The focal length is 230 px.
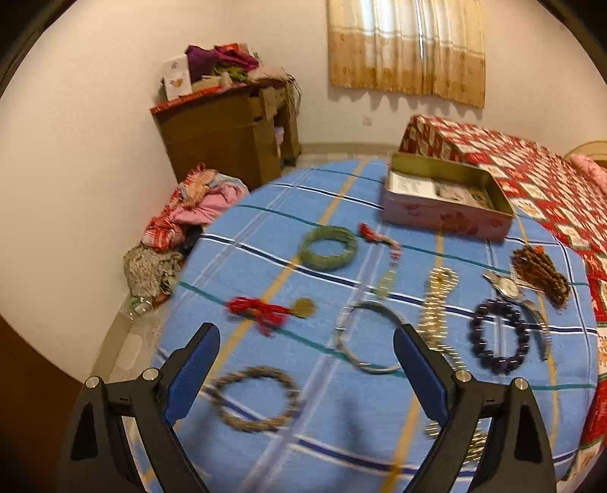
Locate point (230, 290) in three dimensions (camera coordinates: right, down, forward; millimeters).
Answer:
(-77, 30, 231)

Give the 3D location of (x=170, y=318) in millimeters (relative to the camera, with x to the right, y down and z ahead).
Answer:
(-142, 60, 210)

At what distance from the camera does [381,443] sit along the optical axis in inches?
4.69

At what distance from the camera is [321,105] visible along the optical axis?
1.815 meters

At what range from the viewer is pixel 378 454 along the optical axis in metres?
0.113

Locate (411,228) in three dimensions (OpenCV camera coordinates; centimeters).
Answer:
(14.3, -4.5, 29.1)

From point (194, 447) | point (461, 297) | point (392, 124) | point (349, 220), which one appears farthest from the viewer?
point (392, 124)

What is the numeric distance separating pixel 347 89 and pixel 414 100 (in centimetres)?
63.1

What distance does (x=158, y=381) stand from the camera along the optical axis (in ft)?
0.201

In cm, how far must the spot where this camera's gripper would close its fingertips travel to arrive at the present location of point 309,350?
6.6

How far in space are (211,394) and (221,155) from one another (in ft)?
4.004

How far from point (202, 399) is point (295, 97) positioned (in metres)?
2.260

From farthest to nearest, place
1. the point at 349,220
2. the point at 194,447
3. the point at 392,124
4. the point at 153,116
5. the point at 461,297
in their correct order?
the point at 392,124
the point at 153,116
the point at 349,220
the point at 461,297
the point at 194,447

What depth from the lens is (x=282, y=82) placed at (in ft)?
4.105

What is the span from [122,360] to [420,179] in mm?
1292

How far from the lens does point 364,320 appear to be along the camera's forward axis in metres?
0.203

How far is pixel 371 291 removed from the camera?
0.738 ft

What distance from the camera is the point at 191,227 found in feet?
3.449

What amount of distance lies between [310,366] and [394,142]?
2347 millimetres

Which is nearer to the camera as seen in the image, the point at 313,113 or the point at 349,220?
the point at 349,220

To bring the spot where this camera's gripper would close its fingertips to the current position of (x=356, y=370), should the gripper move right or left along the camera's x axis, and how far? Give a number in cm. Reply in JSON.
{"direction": "right", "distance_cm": 4.0}

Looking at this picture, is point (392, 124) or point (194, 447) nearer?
point (194, 447)

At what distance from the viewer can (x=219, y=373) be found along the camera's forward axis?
166 mm

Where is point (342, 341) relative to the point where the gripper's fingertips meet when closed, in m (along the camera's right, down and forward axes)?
(0.031, 0.033, 0.057)

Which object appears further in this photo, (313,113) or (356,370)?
(313,113)

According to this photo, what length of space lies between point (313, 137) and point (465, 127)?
4.959 ft

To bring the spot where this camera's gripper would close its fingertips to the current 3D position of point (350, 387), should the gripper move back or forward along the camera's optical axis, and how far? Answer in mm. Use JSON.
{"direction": "forward", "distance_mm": 27}
